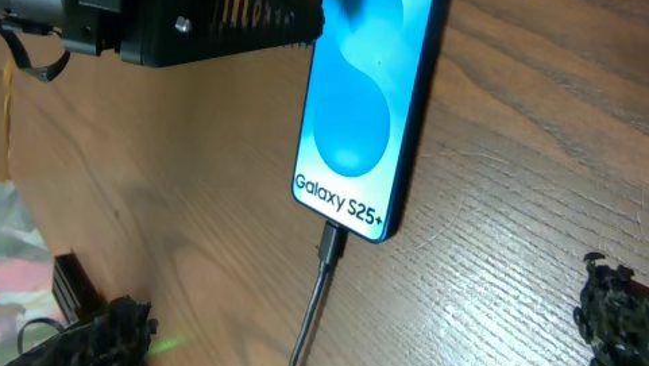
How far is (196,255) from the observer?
14.67 inches

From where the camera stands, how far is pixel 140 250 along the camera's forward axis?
1.470ft

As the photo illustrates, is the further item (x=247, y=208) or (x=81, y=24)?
(x=247, y=208)

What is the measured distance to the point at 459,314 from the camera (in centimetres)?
20.5

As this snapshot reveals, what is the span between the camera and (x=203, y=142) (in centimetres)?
34.8

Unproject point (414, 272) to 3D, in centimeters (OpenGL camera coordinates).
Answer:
(4.6, -4.4, -22.0)

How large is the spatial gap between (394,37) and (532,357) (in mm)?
154

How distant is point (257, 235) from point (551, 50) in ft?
0.71

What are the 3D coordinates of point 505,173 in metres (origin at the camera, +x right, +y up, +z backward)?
(0.077, 0.004, -0.182)

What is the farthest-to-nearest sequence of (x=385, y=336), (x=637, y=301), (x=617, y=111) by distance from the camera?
(x=385, y=336) → (x=617, y=111) → (x=637, y=301)

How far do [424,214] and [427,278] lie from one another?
0.03 metres

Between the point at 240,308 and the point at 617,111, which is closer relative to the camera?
the point at 617,111

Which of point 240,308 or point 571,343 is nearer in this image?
point 571,343

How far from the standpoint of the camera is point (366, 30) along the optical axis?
0.21m

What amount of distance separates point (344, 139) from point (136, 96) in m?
0.28

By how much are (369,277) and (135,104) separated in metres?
0.31

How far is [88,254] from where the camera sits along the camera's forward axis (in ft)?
1.84

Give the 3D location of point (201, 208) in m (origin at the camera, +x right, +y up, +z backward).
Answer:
(-0.098, -0.020, -0.359)

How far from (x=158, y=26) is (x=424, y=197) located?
14.3 cm

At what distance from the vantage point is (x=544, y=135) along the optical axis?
17.0 cm

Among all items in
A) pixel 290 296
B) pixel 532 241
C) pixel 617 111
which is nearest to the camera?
pixel 617 111

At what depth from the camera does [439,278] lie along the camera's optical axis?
0.692 feet

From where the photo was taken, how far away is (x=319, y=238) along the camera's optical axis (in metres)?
0.27
